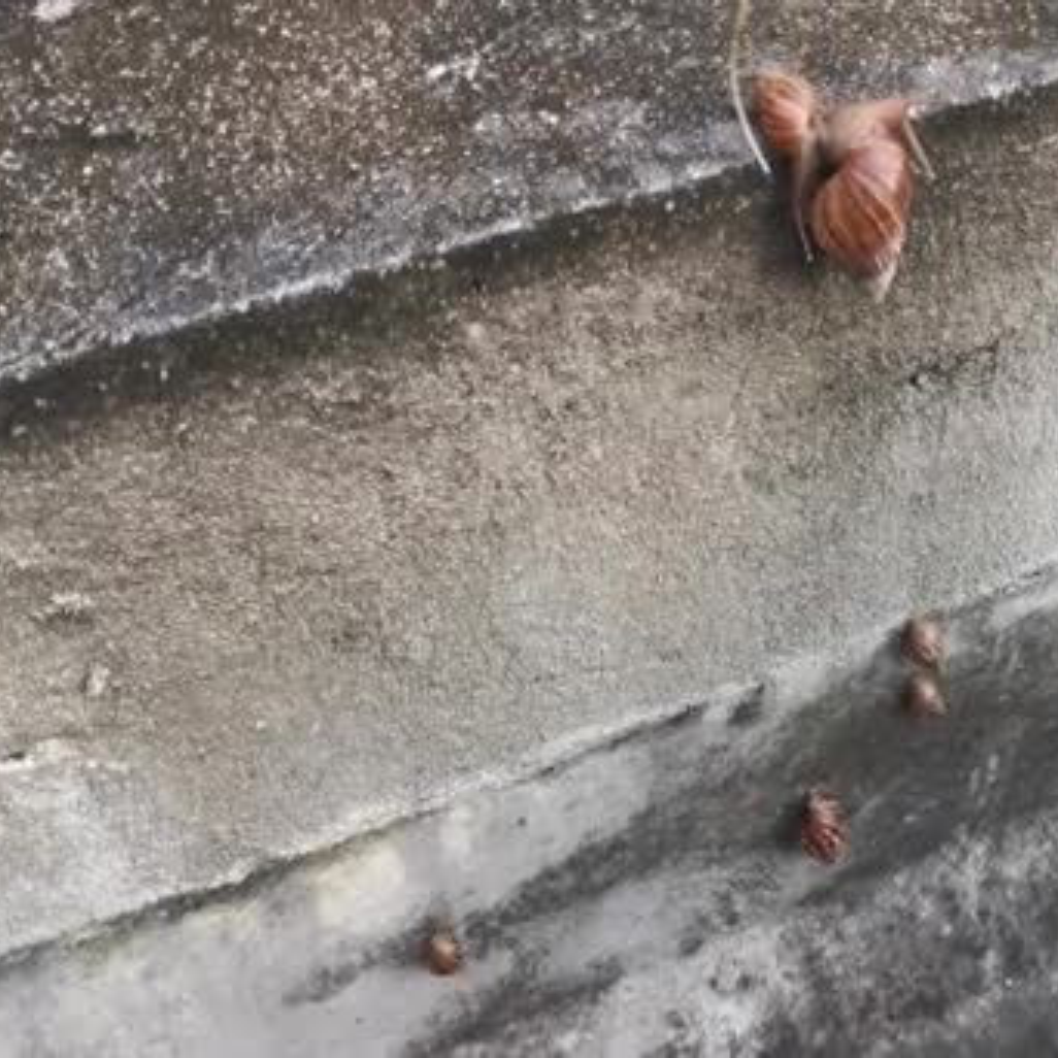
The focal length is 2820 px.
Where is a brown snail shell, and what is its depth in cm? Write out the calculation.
Location: (867, 211)
Endpoints: (870, 292), (873, 140)
Size in the image = sqrt((873 - 870)**2 + (292 - 140)**2) = 152 px
Actual size ~ 6.0 cm
Distance from the camera = focal length * actual size / size in the image = 2820 * 6.0 / 152 = 111.3 cm
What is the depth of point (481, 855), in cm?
133.1
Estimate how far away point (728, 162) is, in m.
1.126
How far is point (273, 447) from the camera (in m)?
1.101
